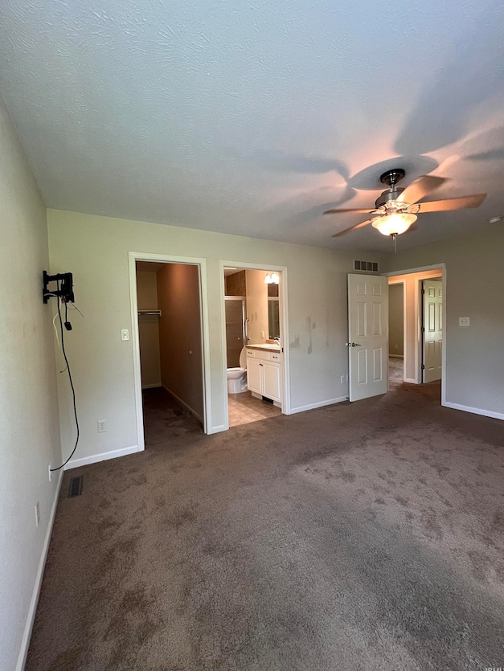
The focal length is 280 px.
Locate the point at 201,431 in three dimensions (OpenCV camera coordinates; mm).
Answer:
(-638, 1198, 3523)

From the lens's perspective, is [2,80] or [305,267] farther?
[305,267]

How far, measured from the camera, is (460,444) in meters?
2.96

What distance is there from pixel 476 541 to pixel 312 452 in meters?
1.41

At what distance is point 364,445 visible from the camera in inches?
119

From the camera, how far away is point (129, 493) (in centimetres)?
228

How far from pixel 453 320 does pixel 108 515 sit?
4.70m

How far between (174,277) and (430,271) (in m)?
4.29

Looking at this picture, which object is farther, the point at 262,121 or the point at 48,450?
the point at 48,450

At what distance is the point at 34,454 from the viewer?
5.23 feet

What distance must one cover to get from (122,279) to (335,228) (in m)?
2.46

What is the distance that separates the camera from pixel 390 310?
8.62 meters

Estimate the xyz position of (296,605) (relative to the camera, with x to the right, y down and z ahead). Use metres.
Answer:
(0.21, 1.30, 1.36)

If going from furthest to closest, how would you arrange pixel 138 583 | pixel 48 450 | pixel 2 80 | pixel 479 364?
pixel 479 364
pixel 48 450
pixel 138 583
pixel 2 80

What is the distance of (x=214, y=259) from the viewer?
3374 mm

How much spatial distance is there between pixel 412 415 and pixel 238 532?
306 centimetres

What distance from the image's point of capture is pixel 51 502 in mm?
1976

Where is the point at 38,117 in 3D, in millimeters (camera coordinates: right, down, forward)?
(-1115, -1136, 1448)

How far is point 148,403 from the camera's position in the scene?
486cm

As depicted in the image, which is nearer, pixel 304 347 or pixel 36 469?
pixel 36 469

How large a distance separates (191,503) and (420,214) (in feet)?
11.5

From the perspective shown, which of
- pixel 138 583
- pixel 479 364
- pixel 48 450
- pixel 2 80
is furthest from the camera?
pixel 479 364

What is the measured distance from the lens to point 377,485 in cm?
229
